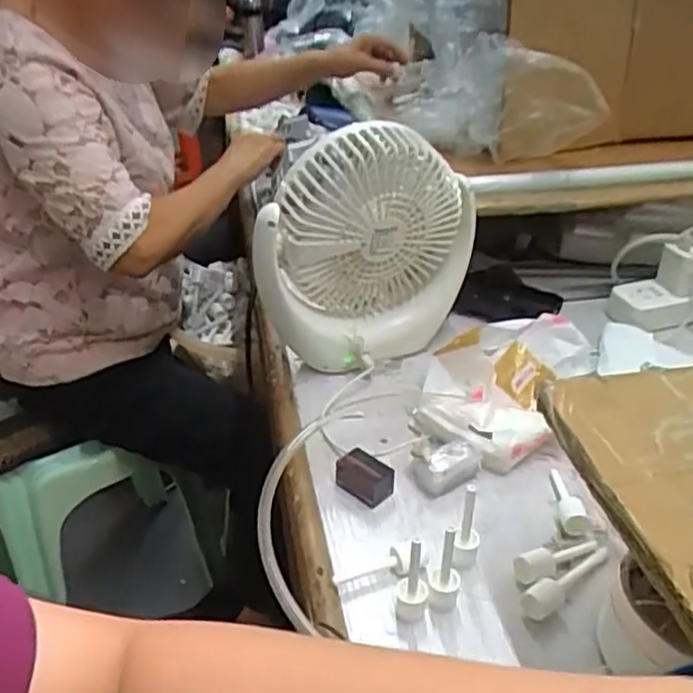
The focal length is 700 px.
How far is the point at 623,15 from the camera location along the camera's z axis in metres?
0.73

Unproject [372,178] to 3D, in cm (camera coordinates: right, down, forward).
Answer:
(2.1, -14.0, 58.2)

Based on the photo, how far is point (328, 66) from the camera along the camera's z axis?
1.07 m

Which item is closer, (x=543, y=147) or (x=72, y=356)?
(x=543, y=147)

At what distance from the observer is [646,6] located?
75.1cm

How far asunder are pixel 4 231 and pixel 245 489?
44.2 cm

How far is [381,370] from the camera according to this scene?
2.138 ft

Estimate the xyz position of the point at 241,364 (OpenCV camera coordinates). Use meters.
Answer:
(-0.149, 0.025, 0.989)

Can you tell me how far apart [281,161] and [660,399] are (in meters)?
0.67

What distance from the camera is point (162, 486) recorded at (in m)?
1.47

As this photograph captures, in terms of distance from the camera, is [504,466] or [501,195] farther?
[501,195]

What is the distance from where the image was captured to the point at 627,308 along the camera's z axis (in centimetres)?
70.8

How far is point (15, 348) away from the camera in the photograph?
0.90 metres

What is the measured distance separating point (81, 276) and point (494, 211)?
20.35 inches

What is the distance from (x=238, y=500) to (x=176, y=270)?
33.3 cm

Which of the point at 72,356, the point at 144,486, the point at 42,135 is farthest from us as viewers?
the point at 144,486

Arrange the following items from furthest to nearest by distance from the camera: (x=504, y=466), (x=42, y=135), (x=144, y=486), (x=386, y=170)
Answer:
(x=144, y=486) > (x=42, y=135) > (x=386, y=170) > (x=504, y=466)

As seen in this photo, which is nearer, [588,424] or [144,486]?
[588,424]

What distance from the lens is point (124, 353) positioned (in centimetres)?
92.6

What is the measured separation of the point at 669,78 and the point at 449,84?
356 millimetres

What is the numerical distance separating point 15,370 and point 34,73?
39.4 cm

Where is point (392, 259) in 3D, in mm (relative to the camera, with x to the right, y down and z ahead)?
(40, -77, 615)

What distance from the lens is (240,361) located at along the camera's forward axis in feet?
3.25
